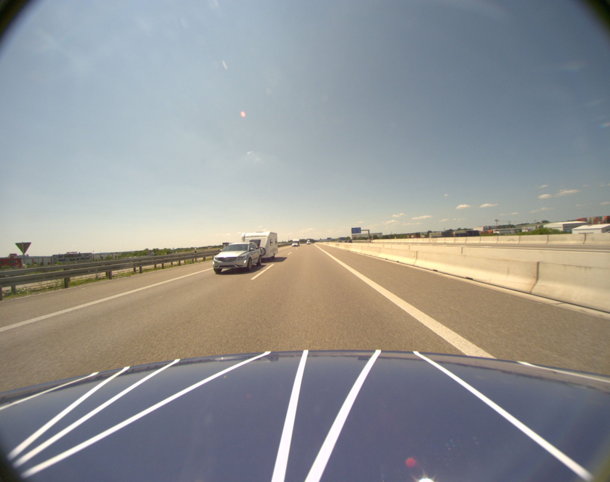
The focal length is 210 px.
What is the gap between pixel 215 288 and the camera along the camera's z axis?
814 cm

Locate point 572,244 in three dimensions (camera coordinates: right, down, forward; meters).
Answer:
(28.73, 0.16, 23.08)

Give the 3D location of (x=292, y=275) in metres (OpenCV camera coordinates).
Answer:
(-0.69, 1.57, 10.50)

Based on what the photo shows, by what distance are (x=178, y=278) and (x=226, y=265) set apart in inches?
96.5

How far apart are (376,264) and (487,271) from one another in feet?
23.2

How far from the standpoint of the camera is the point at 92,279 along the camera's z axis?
10873 mm

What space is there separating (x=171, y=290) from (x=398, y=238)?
80084 mm

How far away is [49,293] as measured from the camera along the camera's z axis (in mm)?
9279

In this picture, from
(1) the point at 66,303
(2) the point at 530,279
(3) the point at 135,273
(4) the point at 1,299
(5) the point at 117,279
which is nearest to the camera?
(2) the point at 530,279

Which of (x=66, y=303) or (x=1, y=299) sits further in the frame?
(x=1, y=299)

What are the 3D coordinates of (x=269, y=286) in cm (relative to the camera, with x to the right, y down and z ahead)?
(-140, 163, 815)

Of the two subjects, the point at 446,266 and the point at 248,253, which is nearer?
the point at 446,266

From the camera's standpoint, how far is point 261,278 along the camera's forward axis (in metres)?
10.1

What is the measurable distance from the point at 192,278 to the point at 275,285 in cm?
526

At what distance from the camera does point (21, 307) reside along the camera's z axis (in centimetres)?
648

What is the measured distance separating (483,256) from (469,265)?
132 inches

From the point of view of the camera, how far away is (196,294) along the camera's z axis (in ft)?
24.2

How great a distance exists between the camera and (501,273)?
6.20 m

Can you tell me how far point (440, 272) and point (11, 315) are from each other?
13.9m

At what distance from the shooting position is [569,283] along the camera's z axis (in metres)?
4.54

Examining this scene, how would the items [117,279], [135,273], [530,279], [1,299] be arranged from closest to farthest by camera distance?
[530,279], [1,299], [117,279], [135,273]

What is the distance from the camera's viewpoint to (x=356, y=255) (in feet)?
67.4

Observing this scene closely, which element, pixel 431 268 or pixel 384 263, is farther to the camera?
pixel 384 263
